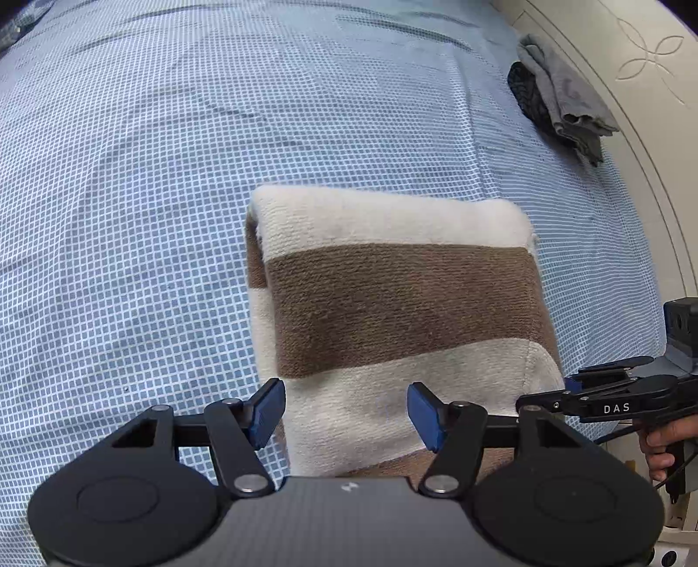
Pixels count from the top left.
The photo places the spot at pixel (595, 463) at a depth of 5.3 centimeters.
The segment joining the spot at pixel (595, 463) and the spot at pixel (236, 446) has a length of 8.7 centimeters.
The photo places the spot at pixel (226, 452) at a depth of 6.9 centimeters.
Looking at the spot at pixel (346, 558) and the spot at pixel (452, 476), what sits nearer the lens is the spot at pixel (346, 558).
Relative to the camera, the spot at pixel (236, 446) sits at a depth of 7.2 centimeters.
